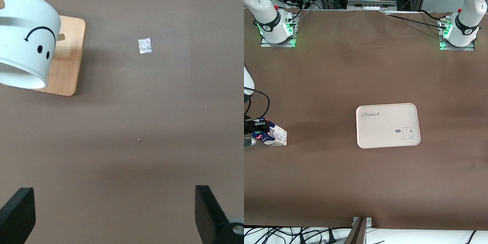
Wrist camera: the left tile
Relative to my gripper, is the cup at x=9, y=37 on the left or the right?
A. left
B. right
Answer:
A
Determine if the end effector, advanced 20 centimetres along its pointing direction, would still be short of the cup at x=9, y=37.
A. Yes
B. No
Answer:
B
